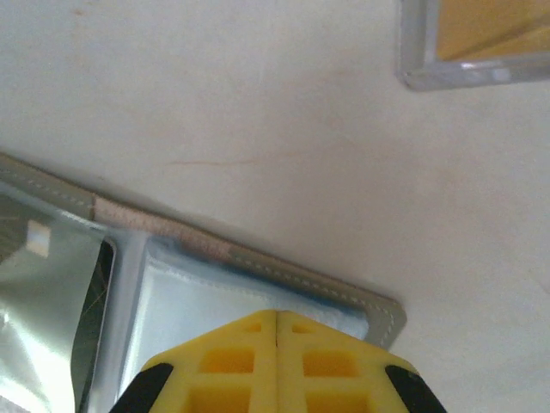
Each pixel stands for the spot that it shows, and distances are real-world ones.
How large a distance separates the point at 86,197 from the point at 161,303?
0.042 metres

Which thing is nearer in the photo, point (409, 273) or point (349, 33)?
point (349, 33)

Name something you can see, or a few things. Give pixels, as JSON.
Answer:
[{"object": "clear case", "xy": [468, 44]}]

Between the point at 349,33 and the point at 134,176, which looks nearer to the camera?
the point at 349,33

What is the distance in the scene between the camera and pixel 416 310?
0.344 ft

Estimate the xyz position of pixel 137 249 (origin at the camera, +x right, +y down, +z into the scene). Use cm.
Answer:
(-4.3, 1.4, 10.7)

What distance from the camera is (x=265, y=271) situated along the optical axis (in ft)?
0.343

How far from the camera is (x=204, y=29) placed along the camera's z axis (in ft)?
0.279

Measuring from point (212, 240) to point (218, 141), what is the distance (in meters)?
0.031

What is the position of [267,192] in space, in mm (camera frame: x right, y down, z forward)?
(-2, -4, 98)

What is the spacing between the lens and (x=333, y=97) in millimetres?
86

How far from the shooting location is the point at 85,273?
0.108 meters

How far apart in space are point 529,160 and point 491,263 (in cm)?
3.0

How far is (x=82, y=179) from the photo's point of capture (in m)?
0.106

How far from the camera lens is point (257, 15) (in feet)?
0.269

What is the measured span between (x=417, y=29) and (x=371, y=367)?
75mm

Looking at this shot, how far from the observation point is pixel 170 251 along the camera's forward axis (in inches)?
4.18
